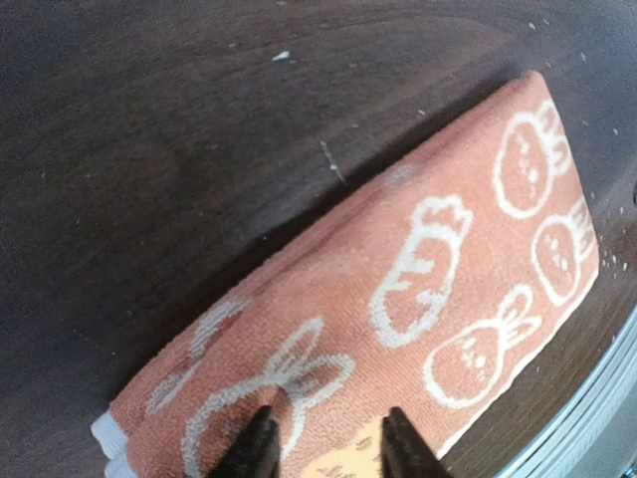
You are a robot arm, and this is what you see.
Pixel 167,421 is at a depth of 3.1 in.
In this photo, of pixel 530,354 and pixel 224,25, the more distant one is pixel 530,354.
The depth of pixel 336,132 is 4.6 in.
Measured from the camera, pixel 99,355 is 3.8 in away.
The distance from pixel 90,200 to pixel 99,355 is 2.1 in.
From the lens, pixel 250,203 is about 4.3 in away.
